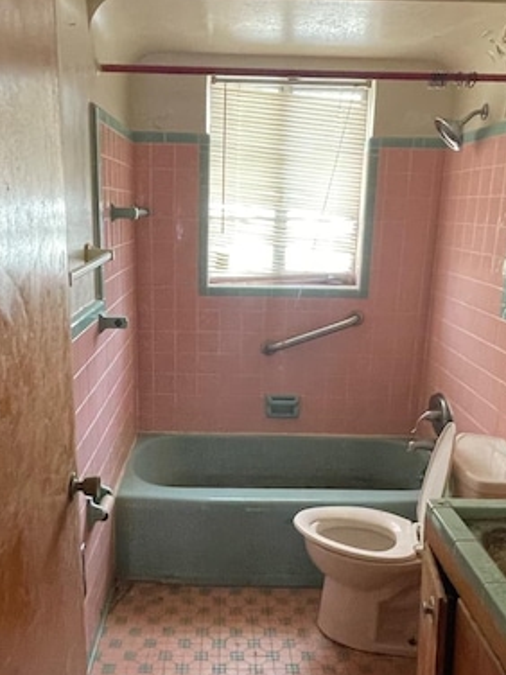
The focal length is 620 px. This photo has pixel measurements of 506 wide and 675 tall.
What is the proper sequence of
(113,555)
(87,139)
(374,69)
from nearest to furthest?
(87,139)
(113,555)
(374,69)

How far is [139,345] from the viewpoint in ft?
10.3

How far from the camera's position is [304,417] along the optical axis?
3.29m

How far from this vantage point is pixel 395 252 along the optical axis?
3.20 meters

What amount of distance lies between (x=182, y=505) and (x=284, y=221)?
1565 millimetres

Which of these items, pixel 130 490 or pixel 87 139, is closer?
pixel 87 139

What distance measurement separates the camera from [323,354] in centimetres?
326

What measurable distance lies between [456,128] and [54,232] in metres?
1.99

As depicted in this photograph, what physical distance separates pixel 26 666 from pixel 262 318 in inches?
92.0

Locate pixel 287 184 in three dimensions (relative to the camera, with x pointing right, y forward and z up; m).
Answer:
(0.17, 3.22, 0.77)

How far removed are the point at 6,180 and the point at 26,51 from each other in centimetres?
27

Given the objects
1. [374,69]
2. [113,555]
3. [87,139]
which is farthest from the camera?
[374,69]

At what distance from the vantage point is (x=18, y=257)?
991mm

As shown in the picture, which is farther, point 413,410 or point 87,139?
point 413,410

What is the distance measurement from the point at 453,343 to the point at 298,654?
4.91 ft

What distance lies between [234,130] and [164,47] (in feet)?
1.63

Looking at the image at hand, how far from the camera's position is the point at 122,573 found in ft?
8.18

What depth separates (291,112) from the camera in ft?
10.3

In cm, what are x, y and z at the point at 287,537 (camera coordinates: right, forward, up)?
(14, 251, -83)

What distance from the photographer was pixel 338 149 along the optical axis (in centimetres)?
320

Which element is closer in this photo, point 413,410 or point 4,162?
point 4,162

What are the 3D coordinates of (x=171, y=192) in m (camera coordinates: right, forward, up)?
(-0.41, 3.05, 0.69)

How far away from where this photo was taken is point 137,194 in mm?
3001
